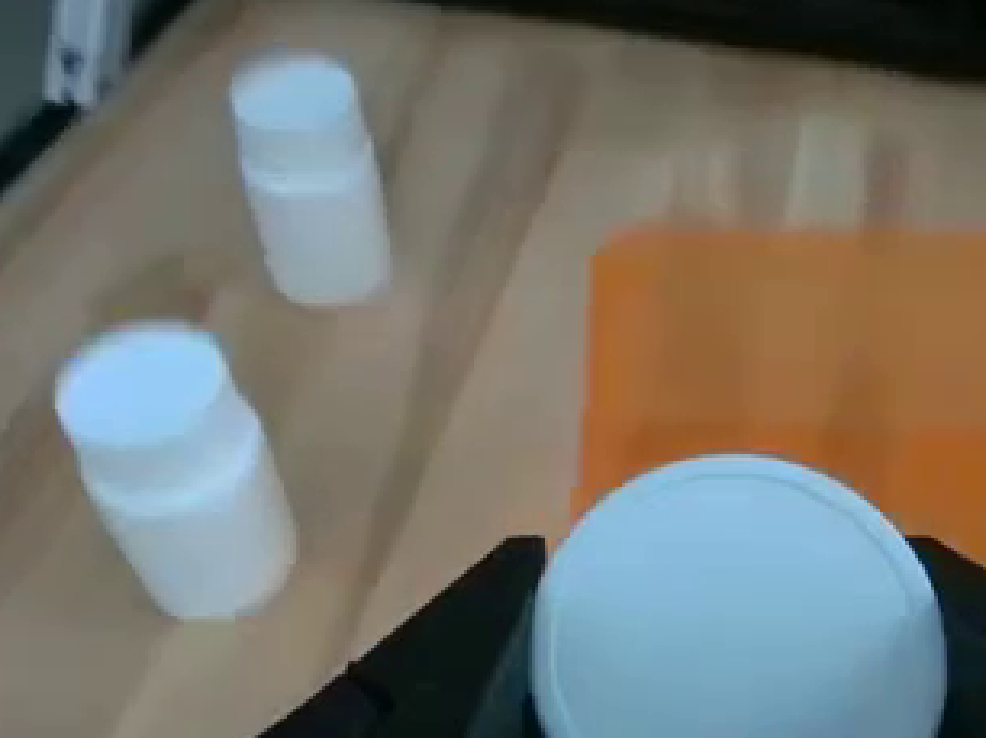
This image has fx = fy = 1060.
1. Which of the bottle at (156, 417) or the white cap at (736, 617) survives longer if the picture is cropped downward from its top?
the white cap
2. To switch this shot from landscape to portrait, suppose you rotate it a quarter turn to the left, counterclockwise. Would the white cap at (736, 617) then sit above or below the bottle at (156, 417)?
above
3. Which half of the picture would contain the bottle at (156, 417), right or left, after a flip that keeps the top and bottom edges where they are?
right
4. A rangefinder aimed at the white cap at (736, 617) accidentally measured the bottle at (156, 417) instead. Is the resulting reading for the white cap at (736, 617) too low or too high?
too high
